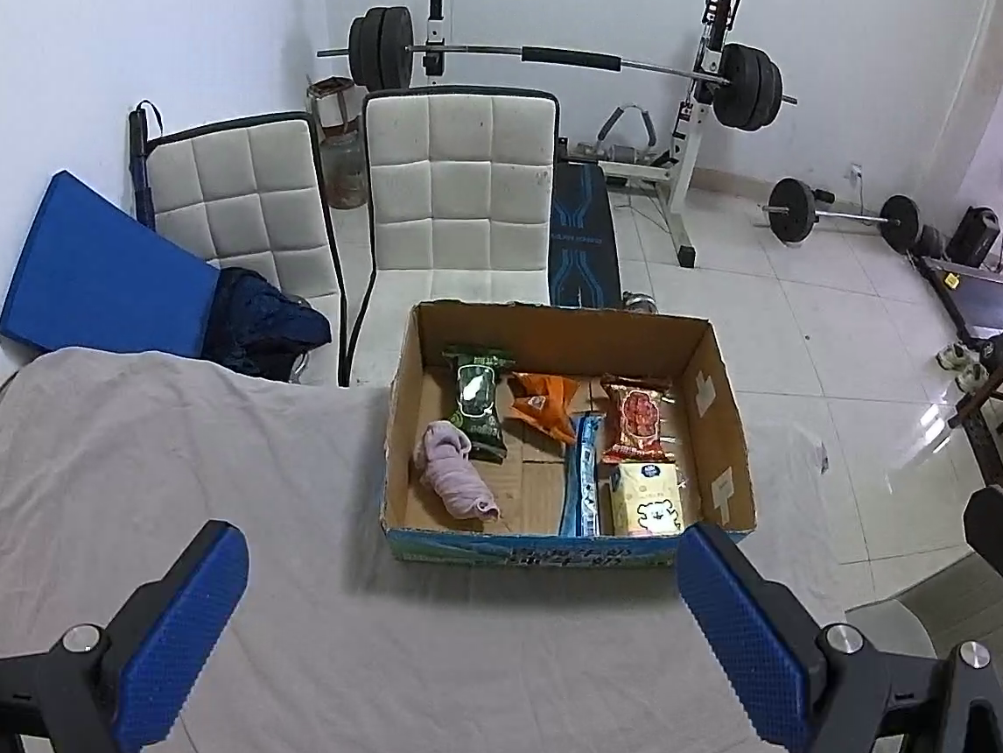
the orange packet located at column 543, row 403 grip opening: 59 millimeters
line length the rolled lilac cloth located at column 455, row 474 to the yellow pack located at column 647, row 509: 179 millimeters
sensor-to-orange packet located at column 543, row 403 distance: 536 millimeters
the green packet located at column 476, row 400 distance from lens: 539 millimeters
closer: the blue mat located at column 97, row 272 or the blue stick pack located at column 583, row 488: The blue stick pack
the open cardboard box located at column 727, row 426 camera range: 478 millimeters
